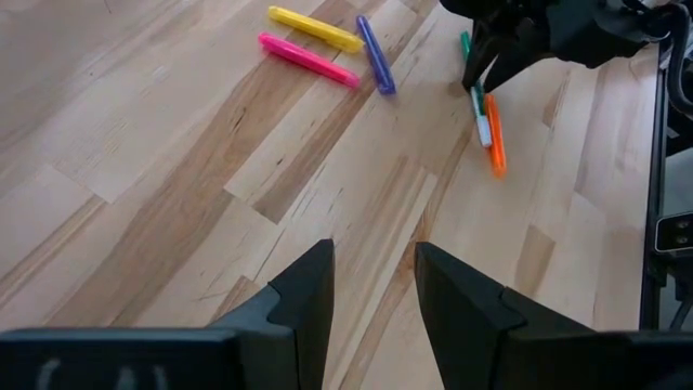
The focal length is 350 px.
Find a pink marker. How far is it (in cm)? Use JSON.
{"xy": [283, 48], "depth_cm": 28.4}
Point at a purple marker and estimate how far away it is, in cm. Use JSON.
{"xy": [383, 76], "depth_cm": 31.1}
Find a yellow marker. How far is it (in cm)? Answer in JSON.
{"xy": [340, 38], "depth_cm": 31.0}
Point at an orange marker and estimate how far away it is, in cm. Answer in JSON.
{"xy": [496, 151], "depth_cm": 32.4}
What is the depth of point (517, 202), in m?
0.32
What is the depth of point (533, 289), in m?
0.29
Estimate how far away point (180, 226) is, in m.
0.22
